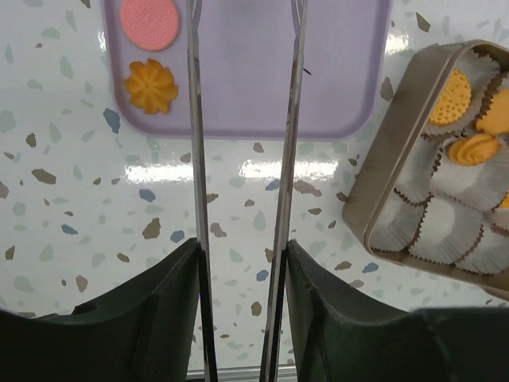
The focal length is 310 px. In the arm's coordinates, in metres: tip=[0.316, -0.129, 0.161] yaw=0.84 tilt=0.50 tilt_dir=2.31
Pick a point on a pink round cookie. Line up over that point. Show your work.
Pink round cookie: pixel (151, 21)
Going straight down, the gripper lands at: (240, 165)
Gap right in the image ≈ -0.067 m
Gap up in the image ≈ 0.116 m
Image right, in the arm's axes = (cos(yaw), sin(yaw)) = (cos(0.84), sin(0.84)) = (0.667, 0.745)
Image up, in the arm's axes = (-sin(yaw), cos(yaw)) = (-0.745, 0.667)
Move = gap right * image right + gap up * image up = -0.067 * (0.667, 0.745) + 0.116 * (-0.745, 0.667) = (-0.131, 0.027) m
Goal = tip + move = (0.316, -0.129) + (-0.131, 0.027) = (0.185, -0.102) m
Distance to move = sqrt((-0.131)^2 + 0.027^2) = 0.134 m
Lined up already (within 0.02 m)? 0.134 >= 0.02, so no
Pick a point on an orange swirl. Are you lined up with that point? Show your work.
Orange swirl: pixel (474, 150)
Going straight down, the gripper lands at: (240, 165)
Gap right in the image ≈ 0.206 m
Gap up in the image ≈ 0.018 m
Image right, in the arm's axes = (cos(yaw), sin(yaw)) = (cos(0.84), sin(0.84)) = (0.667, 0.745)
Image up, in the arm's axes = (-sin(yaw), cos(yaw)) = (-0.745, 0.667)
Move = gap right * image right + gap up * image up = 0.206 * (0.667, 0.745) + 0.018 * (-0.745, 0.667) = (0.124, 0.165) m
Goal = tip + move = (0.316, -0.129) + (0.124, 0.165) = (0.440, 0.036) m
Distance to move = sqrt(0.124^2 + 0.165^2) = 0.206 m
Lined up (within 0.02 m)? 0.206 >= 0.02, so no
